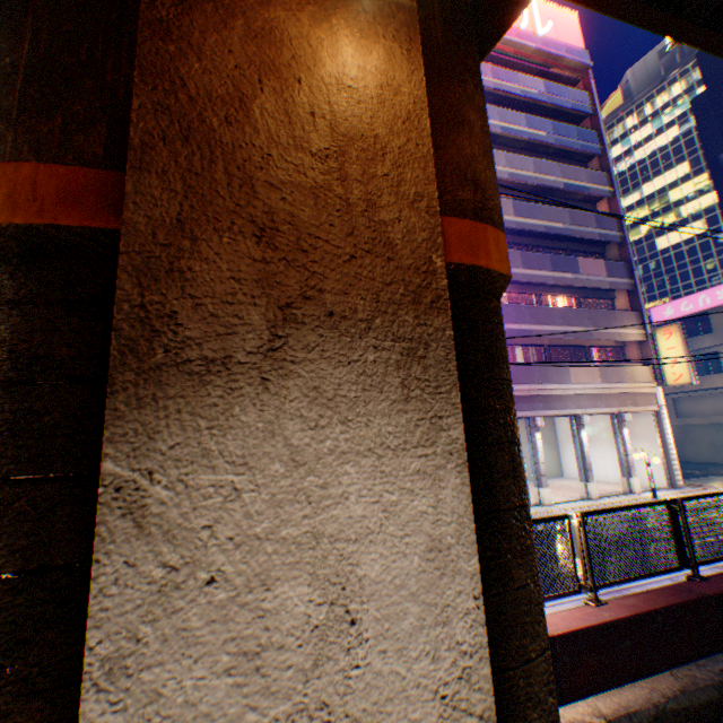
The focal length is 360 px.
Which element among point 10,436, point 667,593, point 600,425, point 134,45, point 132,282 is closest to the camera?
point 132,282

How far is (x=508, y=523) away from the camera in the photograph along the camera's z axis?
2.16 m

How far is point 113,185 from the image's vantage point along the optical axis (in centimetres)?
185

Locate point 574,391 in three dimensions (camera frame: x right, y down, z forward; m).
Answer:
(11.15, 1.57, 18.92)

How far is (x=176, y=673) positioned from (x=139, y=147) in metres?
2.08

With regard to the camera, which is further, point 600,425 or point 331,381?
point 600,425

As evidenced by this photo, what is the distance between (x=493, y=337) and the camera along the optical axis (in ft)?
7.99

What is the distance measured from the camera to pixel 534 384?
59.7 feet

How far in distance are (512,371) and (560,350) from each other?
219 inches

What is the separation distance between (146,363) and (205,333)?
0.80 ft

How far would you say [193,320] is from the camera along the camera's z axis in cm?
151

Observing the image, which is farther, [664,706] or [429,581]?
[664,706]

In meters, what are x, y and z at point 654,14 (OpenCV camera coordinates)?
(4.16, -4.93, 5.13)

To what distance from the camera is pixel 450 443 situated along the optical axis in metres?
1.73

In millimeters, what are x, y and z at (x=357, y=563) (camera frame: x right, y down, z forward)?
(-16, 832, 1492)

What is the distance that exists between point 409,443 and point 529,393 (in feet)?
60.3

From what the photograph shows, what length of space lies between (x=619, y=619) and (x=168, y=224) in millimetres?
7047

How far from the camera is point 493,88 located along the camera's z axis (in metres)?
22.0

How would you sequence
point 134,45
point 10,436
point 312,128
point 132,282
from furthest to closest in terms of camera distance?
point 134,45 → point 312,128 → point 10,436 → point 132,282

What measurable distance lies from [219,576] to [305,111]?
2192 mm

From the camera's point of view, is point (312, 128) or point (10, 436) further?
point (312, 128)

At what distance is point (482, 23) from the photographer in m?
3.54

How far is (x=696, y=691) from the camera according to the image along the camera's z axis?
4730mm
